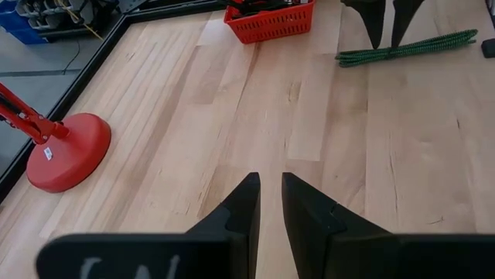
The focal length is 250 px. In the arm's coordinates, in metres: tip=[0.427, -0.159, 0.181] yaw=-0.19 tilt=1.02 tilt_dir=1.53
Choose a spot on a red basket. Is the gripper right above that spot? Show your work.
Red basket: at (282, 22)
Spot straight below the gripper: (303, 268)
Error right in the picture: about 0.017 m, after correcting for the viewing angle (in raw pixels, the point is left of the landing spot)
Error up in the picture: about 0.361 m
Picture right, in the arm's axes = (cos(yaw), sin(yaw)) = (cos(-0.19), sin(-0.19)) = (0.982, -0.189)
Picture up, in the arm's axes = (-sin(yaw), cos(yaw)) = (0.189, 0.982)
Move = error right * picture right + error up * picture up = 0.017 * (0.982, -0.189) + 0.361 * (0.189, 0.982) = (0.085, 0.351) m
Target = tip + move = (0.427, -0.159) + (0.085, 0.351) = (0.512, 0.192) m
Length of the move = sqrt(0.085^2 + 0.351^2) = 0.361 m
Lined up (within 0.02 m)? 0.361 >= 0.02, so no
